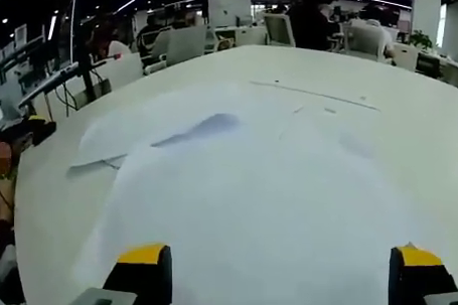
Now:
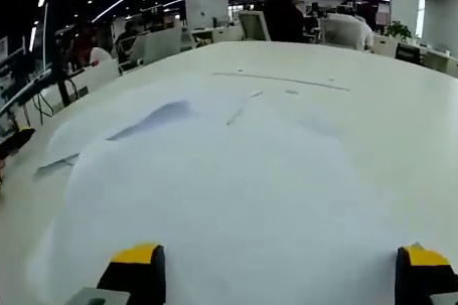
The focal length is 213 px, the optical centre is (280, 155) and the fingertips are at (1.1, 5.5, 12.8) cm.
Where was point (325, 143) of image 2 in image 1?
[363, 163]
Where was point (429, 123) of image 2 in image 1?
[449, 145]
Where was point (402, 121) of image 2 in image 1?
[426, 143]
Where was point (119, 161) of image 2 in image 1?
[168, 168]
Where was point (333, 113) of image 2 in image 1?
[368, 133]
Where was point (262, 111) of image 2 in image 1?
[304, 127]
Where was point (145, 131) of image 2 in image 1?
[191, 140]
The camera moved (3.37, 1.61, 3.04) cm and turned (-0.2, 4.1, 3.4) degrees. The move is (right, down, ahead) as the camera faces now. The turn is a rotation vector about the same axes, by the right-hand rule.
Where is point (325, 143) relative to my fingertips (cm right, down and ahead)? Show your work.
In image 1: (363, 163)
Lens distortion: too large to triangulate
Estimated depth: about 20.9 cm
Right of the camera: about 4.6 cm
Down from the camera: about -1.2 cm
Offset = (right, down, depth) - fingertips = (4.6, -1.2, 20.9) - (1.1, 5.5, 12.8) = (3.5, -6.7, 8.1) cm
Between the fingers? no
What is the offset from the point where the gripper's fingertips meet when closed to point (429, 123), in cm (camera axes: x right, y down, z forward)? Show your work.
In image 1: (449, 145)
Lens distortion: too large to triangulate
Estimated depth: about 25.7 cm
Right of the camera: about 22.2 cm
Down from the camera: about -4.7 cm
Offset = (right, down, depth) - fingertips = (22.2, -4.7, 25.7) - (1.1, 5.5, 12.8) = (21.1, -10.2, 12.9) cm
Between the fingers? no
